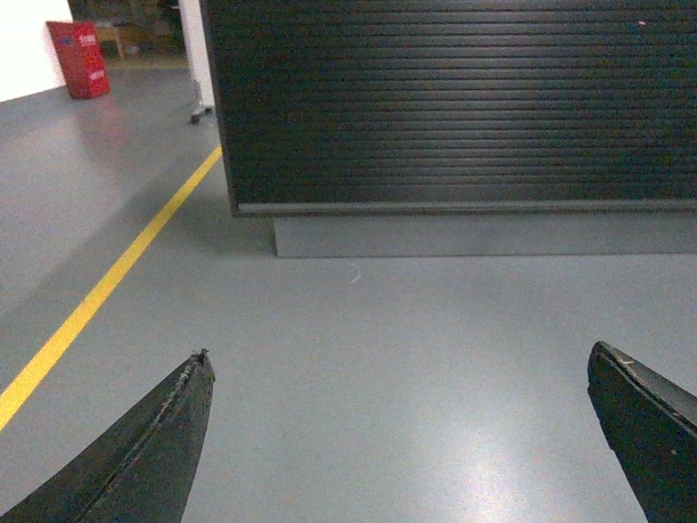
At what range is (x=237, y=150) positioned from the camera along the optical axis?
110.1 cm

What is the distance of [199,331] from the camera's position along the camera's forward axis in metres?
1.039

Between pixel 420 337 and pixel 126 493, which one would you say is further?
pixel 420 337

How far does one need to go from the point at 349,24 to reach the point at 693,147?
33.78 inches

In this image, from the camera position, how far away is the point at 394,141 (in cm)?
107.5

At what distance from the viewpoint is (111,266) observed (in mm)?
1300

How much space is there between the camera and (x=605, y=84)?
1008 millimetres

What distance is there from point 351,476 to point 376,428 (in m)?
0.100

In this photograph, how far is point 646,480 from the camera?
0.081 meters

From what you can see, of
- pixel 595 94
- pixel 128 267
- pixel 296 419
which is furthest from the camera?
pixel 128 267

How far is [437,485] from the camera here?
2.291ft

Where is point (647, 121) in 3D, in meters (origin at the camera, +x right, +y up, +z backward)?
(0.693, 0.326, -1.047)

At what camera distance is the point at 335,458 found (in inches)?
29.23

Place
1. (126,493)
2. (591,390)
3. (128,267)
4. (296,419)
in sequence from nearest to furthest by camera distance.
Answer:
(126,493), (591,390), (296,419), (128,267)

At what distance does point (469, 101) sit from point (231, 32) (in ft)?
1.761

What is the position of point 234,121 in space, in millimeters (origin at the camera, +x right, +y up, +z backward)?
(-265, 325, -1067)

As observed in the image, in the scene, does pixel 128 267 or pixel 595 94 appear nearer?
pixel 595 94

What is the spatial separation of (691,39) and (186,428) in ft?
4.141

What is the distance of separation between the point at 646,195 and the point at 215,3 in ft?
3.600

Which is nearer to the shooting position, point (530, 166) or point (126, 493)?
point (126, 493)

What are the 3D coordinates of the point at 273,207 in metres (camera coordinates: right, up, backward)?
(-0.188, 0.135, -1.163)

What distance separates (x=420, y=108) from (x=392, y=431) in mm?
695

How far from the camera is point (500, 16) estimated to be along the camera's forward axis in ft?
3.098
